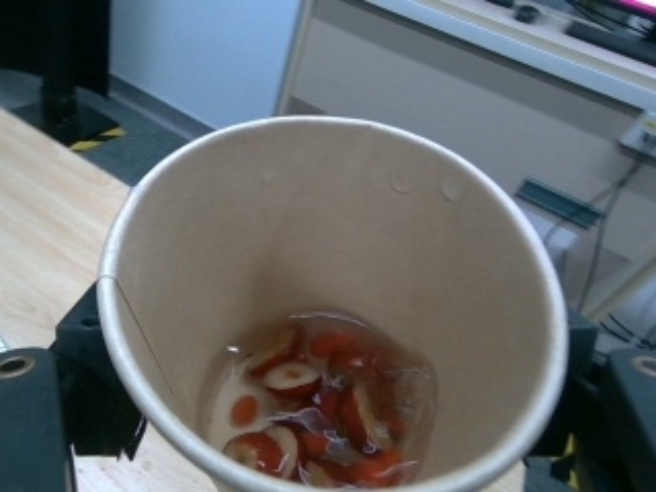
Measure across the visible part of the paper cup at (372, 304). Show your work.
Real size ≈ 7.1 cm
Edges: (99, 304), (562, 304)
Size in the image = 562 - 99 = 463 px
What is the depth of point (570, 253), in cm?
128.6
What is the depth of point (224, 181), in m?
0.10
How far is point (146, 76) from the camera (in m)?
1.81
